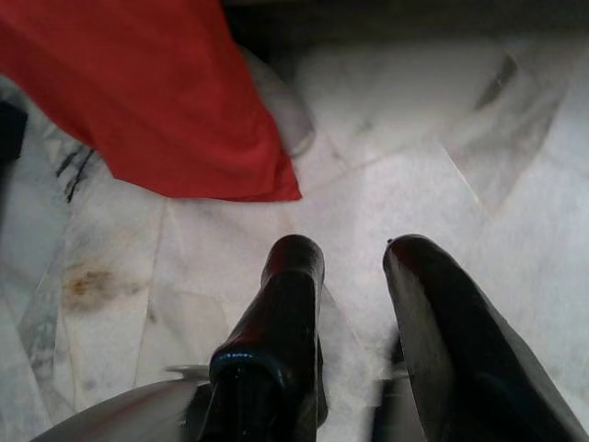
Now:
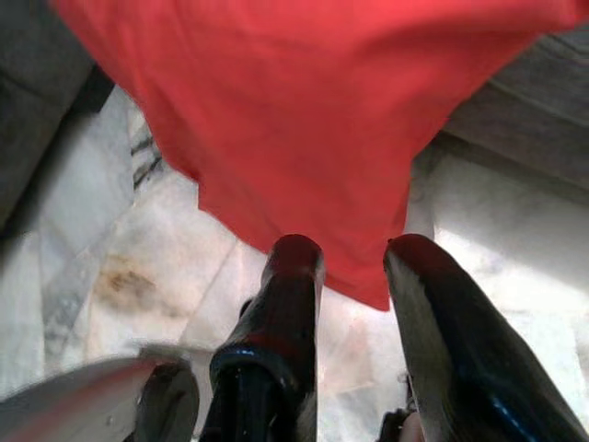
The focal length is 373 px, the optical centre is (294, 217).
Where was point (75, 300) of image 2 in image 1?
[49, 321]
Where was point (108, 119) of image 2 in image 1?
[28, 158]
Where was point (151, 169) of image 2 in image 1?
[78, 180]
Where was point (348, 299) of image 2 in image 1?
[268, 204]
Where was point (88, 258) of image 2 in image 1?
[49, 280]
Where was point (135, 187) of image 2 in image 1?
[69, 201]
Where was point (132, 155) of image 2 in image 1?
[58, 177]
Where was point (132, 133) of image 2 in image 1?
[52, 159]
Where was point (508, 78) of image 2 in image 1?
out of view
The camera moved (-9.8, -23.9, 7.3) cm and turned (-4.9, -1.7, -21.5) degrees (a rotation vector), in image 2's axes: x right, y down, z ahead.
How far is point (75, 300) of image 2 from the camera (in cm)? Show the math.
Match in image 1: (49, 321)
Lens distortion: small
Without the rotation = (49, 321) rotated by (4.9, 1.7, 21.5) degrees = (52, 195)
Parallax in y = 195 - 300 = -105 px
Pixels from centre = 195 - 217 = -22 px
Depth = (focal length * move down - pixels from centre * move ahead) / parallax = (373 * (-23.9) - (-22) * 7.3) / (-105) = (-8914.7 - (-160.6)) / (-105) = -8754.1 / (-105) = 83.4 cm
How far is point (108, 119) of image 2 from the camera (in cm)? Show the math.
Match in image 1: (28, 158)
Lens distortion: small
Without the rotation = (28, 158) rotated by (4.9, 1.7, 21.5) degrees = (83, 34)
Parallax in y = 34 - 119 = -85 px
Pixels from centre = 34 - 217 = -183 px
Depth = (focal length * move down - pixels from centre * move ahead) / parallax = (373 * (-23.9) - (-183) * 7.3) / (-85) = (-8914.7 - (-1335.9)) / (-85) = -7578.8 / (-85) = 89.2 cm
